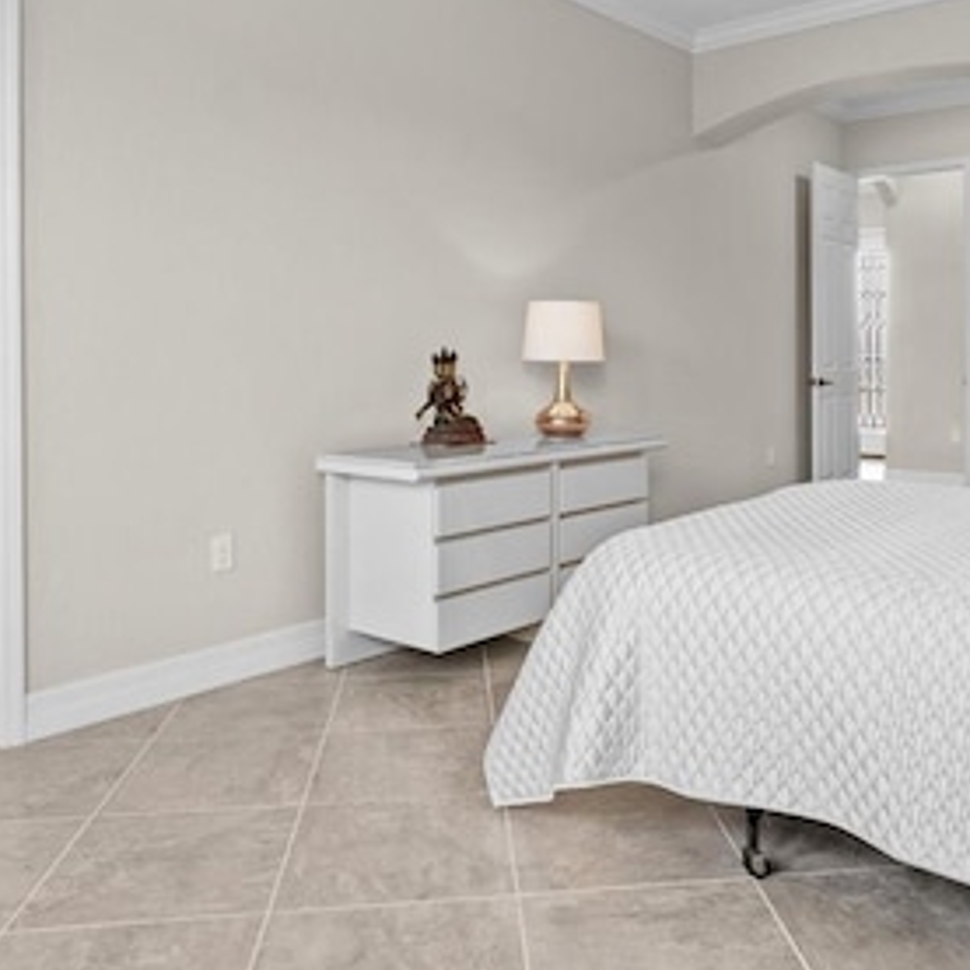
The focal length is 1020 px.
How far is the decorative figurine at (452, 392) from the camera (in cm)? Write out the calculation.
Edge pixels: (441, 348), (475, 446)
Real span ≈ 37.5 cm
Span in pixels = √((475 − 441)² + (446 − 348)²) = 104 px
Depth = focal length × real span ÷ span in pixels = 1020 × 37.5 ÷ 104 = 367.8 cm
